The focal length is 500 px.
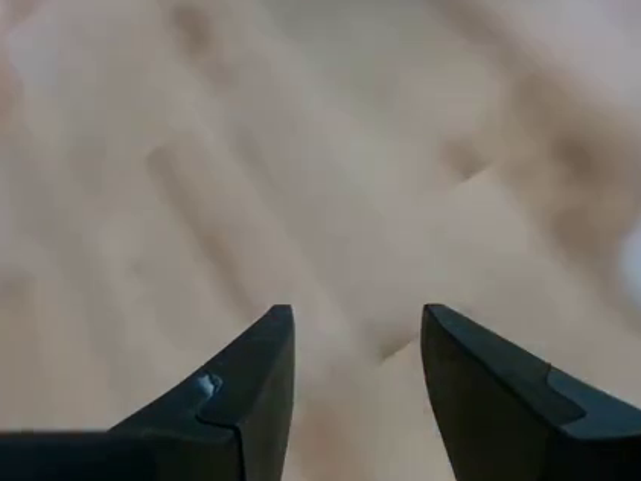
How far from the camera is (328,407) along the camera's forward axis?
0.714 feet

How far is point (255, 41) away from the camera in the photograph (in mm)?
261

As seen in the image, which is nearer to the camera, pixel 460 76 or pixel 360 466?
pixel 360 466

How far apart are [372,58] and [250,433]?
0.218 metres

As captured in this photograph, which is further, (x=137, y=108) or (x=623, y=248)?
(x=137, y=108)

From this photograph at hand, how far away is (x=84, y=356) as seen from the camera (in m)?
0.249

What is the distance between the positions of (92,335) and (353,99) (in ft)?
0.576

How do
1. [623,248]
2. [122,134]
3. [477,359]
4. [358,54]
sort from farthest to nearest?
[122,134] → [358,54] → [623,248] → [477,359]

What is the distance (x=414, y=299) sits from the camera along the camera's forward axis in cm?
21.8

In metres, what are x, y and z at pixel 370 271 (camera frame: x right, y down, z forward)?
(0.023, 0.014, 0.225)

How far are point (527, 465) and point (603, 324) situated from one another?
0.158 meters

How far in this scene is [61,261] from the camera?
0.860 feet

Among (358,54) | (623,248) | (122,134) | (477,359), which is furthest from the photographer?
(122,134)

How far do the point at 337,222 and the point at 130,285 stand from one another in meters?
0.109

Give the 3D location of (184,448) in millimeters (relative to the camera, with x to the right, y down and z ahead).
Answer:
(-11, 17, 39)

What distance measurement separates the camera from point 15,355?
25.7 cm

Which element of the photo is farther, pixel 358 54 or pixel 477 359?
pixel 358 54

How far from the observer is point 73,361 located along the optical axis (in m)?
0.249

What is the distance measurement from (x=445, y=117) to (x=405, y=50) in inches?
1.58

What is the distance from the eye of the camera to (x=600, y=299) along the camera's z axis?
0.201 m

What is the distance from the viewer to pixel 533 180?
21.6cm

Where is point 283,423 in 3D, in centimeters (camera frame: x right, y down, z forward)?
(-0.6, 3.2, 8.7)

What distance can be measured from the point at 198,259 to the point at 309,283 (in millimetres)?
58
